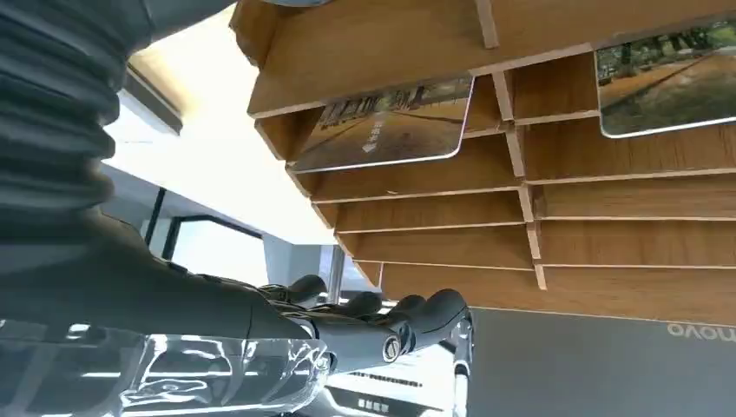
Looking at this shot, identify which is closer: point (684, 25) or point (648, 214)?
point (684, 25)

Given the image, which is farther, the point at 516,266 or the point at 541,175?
the point at 516,266

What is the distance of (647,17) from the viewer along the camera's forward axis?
0.093 m

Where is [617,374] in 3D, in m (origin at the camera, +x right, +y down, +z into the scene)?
(0.190, 0.124, 0.283)

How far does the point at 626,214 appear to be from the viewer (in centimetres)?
14.0

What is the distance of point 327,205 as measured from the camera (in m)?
0.206

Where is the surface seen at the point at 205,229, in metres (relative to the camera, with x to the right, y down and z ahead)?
(-1.535, 0.167, 3.520)

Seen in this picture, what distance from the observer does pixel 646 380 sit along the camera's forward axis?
27.6 centimetres

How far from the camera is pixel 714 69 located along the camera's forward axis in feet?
0.259

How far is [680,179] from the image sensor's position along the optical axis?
138 mm

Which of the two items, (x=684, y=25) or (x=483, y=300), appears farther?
(x=483, y=300)

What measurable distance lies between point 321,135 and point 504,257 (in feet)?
0.382

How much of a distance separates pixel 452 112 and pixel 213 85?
0.242 m

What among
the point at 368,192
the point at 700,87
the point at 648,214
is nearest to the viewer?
the point at 700,87

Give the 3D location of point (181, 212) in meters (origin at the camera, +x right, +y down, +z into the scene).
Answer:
(-1.778, 0.003, 3.560)

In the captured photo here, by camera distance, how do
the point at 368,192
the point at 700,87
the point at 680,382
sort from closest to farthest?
the point at 700,87
the point at 368,192
the point at 680,382

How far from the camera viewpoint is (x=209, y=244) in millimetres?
3549

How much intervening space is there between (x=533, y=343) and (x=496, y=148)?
0.224 meters

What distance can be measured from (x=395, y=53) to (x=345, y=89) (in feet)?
0.070

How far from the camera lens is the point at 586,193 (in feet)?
0.490

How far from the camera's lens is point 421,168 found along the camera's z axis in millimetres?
171

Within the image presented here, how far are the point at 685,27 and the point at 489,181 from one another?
0.074 m

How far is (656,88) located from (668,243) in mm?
102
